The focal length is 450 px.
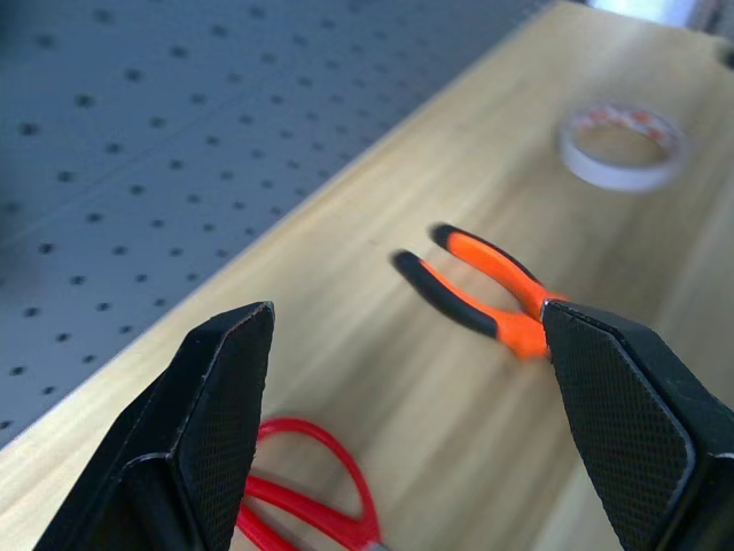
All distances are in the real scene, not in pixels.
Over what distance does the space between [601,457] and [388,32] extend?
1.166 ft

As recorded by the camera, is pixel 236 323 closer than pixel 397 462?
Yes

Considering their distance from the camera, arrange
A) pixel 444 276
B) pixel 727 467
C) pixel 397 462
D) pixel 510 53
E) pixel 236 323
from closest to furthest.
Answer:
1. pixel 727 467
2. pixel 236 323
3. pixel 397 462
4. pixel 444 276
5. pixel 510 53

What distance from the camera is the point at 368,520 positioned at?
0.206m

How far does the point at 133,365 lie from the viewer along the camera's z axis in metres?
0.266

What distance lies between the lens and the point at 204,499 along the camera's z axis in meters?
0.066

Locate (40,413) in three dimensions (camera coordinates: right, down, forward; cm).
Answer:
(-19.9, 8.4, 27.6)

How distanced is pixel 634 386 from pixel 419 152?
324mm

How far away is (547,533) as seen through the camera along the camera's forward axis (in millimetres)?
207

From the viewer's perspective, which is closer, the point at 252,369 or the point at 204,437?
the point at 204,437

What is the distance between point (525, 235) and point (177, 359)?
27.8cm

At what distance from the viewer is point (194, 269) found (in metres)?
0.316

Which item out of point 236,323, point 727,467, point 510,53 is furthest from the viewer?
point 510,53

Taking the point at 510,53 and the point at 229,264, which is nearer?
the point at 229,264

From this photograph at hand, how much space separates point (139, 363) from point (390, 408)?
0.150 meters

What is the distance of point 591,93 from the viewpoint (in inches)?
16.02

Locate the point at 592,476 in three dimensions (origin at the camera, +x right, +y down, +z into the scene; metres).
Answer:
(0.042, 0.036, 0.081)

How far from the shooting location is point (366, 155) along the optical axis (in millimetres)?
369

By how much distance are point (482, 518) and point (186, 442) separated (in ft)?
0.639

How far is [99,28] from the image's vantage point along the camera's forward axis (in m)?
0.194

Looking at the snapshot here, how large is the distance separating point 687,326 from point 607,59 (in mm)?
309

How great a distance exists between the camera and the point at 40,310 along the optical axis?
0.804ft

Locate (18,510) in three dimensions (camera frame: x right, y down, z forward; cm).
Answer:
(-17.6, 11.9, 22.9)
